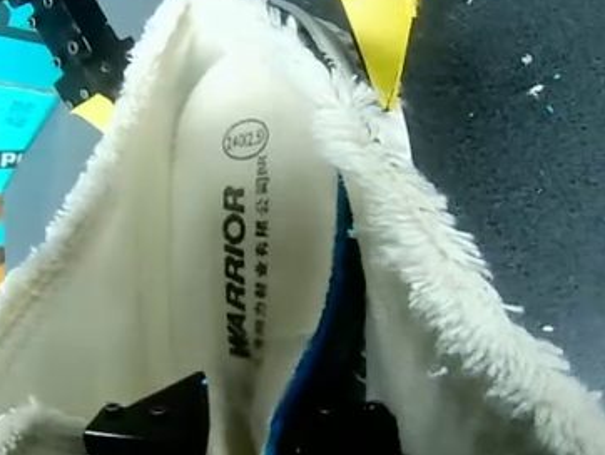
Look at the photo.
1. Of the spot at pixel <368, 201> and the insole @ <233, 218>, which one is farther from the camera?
insole @ <233, 218>
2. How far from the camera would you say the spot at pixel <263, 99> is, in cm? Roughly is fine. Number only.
9
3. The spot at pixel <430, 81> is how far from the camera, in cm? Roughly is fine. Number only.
9
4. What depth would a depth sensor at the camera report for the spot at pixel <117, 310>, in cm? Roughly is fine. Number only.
9
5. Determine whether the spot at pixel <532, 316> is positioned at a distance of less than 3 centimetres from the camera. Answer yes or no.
No
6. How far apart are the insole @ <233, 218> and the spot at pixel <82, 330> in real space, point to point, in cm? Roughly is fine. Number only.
5
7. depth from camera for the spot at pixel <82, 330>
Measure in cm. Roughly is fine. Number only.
8
